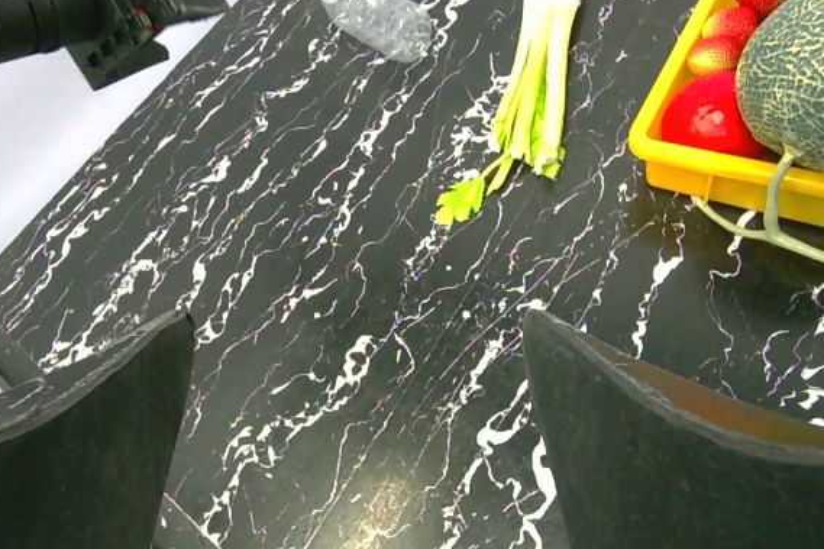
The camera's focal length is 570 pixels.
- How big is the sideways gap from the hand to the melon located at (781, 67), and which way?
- 9.5 in to the right
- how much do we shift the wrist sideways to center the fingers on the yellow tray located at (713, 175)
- 10.1 in to the right
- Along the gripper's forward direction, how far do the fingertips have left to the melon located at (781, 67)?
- 8.1 in
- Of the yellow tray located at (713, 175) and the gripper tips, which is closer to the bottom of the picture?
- the gripper tips
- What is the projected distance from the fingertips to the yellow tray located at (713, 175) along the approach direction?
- 8.9 in
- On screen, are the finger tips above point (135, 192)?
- no
